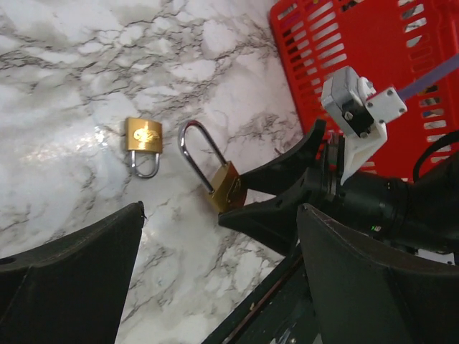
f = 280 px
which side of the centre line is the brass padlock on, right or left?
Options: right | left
left
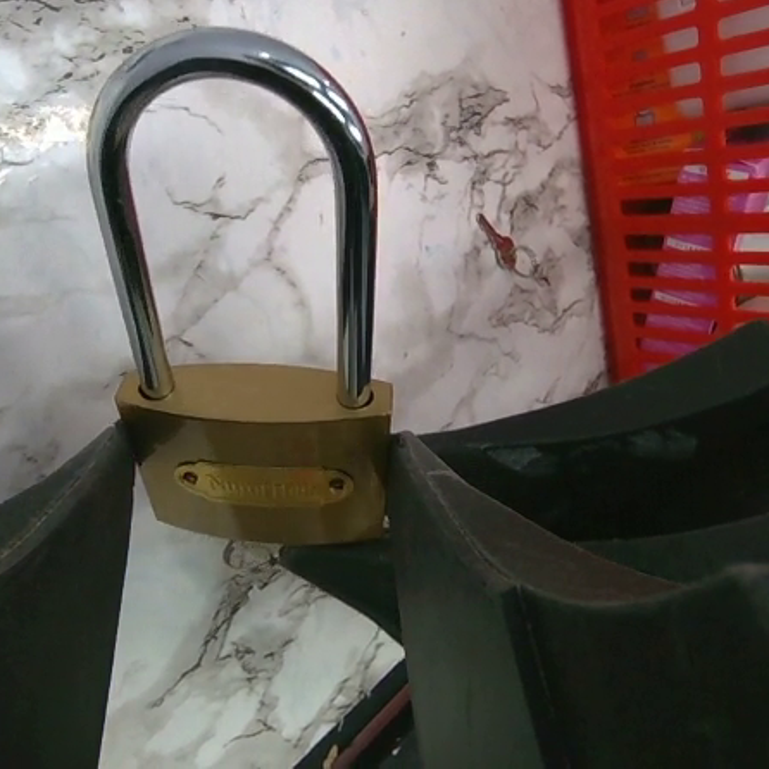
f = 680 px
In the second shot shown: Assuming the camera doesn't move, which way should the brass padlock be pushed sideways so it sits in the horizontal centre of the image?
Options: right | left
right
